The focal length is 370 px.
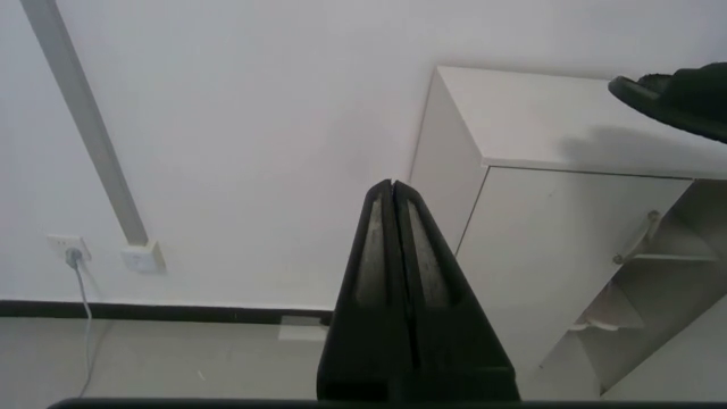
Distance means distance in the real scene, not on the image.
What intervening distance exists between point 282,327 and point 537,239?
0.78 m

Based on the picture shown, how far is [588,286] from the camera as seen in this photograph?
1.767 feet

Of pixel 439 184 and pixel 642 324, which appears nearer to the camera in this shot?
pixel 439 184

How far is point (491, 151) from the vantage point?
0.38 meters

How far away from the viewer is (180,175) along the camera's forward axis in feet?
2.37

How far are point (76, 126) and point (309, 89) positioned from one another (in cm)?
39.9

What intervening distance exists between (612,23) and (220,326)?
1.08 meters

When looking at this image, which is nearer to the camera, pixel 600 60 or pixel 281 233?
pixel 600 60

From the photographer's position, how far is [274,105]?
636 millimetres

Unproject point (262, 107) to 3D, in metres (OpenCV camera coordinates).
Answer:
(-0.167, -0.176, 0.637)

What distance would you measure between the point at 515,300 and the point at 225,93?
0.56 metres

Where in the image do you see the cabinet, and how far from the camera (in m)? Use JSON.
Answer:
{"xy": [546, 114], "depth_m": 0.475}

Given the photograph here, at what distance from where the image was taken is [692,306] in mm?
663

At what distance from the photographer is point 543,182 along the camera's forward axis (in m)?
0.39

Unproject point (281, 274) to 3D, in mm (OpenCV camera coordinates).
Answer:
(-197, 160, 924)

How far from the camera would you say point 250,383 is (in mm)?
929

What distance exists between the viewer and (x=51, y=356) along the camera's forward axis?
930 mm

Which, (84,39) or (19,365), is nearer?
(84,39)
